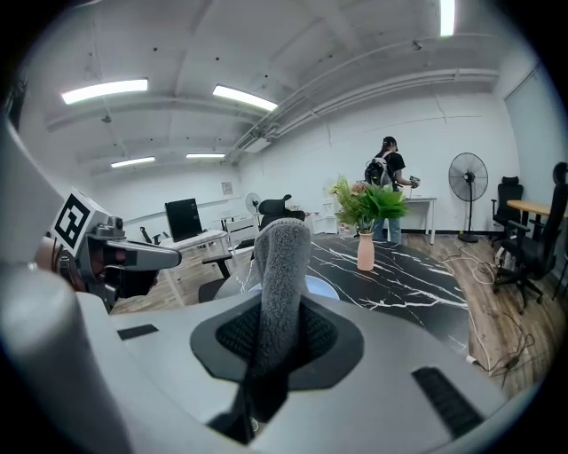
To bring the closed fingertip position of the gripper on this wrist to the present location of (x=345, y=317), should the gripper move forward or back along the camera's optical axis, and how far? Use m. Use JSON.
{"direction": "back", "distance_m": 0.049}

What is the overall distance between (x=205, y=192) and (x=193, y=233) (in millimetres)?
3830

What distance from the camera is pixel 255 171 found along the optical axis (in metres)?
4.798

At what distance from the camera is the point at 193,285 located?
1797mm

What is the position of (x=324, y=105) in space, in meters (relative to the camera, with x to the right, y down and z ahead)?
(0.792, -2.361, 2.074)

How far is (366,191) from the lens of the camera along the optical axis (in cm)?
34.7

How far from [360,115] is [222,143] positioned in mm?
4080

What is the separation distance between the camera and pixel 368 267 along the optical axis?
0.394m

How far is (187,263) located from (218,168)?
3931 millimetres

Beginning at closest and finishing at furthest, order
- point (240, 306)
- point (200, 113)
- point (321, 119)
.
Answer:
1. point (240, 306)
2. point (200, 113)
3. point (321, 119)

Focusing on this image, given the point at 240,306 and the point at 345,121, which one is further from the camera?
the point at 345,121

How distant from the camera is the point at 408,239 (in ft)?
6.105

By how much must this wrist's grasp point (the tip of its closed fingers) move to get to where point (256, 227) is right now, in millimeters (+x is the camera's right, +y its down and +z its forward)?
(-370, -18, 1645)

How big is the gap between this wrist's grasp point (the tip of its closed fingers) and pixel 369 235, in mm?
382

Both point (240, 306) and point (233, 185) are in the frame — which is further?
point (233, 185)

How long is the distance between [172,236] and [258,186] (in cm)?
382.6

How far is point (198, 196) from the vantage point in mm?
4425

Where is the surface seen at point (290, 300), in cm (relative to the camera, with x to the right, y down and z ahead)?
(0.4, 4.7, 7.8)

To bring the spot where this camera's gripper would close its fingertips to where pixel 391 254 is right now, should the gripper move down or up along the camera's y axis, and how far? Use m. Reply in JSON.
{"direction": "down", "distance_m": 0.067}

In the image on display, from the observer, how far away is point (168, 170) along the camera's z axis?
3.599 metres

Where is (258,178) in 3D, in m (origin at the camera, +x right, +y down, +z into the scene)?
(-0.947, -1.705, 4.735)

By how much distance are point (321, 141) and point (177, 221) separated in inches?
130.99

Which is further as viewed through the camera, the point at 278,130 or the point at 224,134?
the point at 224,134

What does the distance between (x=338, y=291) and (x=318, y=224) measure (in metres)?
2.960

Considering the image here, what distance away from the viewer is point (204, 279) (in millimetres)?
1950

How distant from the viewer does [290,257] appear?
8.8 centimetres

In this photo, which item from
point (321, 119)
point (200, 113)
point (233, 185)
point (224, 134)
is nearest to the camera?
point (200, 113)
